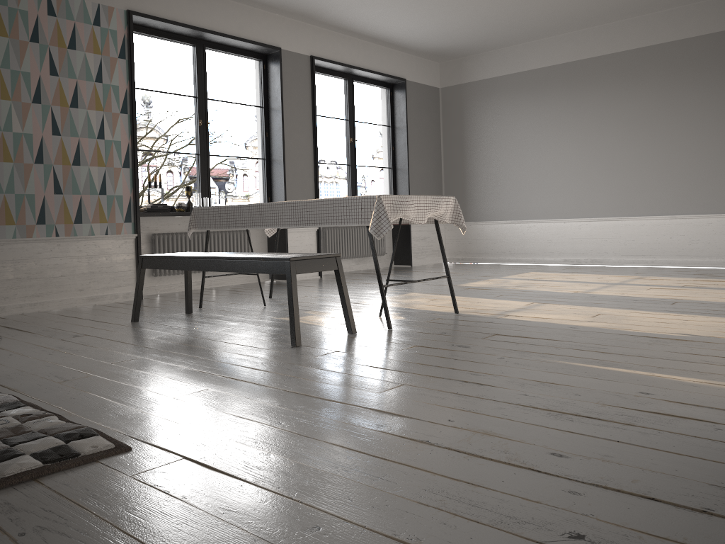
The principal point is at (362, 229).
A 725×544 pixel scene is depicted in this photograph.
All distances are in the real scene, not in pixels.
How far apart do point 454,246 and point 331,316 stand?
5.34 meters

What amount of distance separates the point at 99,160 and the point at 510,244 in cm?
550

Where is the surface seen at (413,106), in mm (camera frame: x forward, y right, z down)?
(8912, 720, -1743)

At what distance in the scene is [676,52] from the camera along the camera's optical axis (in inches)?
286

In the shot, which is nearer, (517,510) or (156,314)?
(517,510)

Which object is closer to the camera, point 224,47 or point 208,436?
point 208,436

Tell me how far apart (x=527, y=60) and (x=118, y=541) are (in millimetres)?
8260

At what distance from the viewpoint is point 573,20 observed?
761cm

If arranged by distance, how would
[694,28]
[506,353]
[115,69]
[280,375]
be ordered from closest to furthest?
[280,375] < [506,353] < [115,69] < [694,28]

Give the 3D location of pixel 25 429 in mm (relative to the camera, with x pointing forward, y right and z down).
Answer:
(1914, -1029, 612)

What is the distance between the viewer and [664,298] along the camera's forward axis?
15.0ft

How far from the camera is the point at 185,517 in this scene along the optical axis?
1.35 metres

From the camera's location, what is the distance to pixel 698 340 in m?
3.04

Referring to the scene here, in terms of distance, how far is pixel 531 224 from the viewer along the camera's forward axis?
8.51 meters

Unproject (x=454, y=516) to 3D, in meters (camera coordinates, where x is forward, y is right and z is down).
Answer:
(1.31, 0.19, 0.60)

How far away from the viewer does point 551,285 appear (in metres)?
5.75

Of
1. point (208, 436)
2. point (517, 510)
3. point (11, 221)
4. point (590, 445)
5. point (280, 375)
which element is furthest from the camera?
point (11, 221)

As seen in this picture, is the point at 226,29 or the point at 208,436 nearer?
the point at 208,436

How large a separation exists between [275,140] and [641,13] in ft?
15.0

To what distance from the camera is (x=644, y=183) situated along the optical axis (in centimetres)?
753

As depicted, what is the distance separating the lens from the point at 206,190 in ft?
21.4

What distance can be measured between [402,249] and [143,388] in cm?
654

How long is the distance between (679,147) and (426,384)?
6.16 m
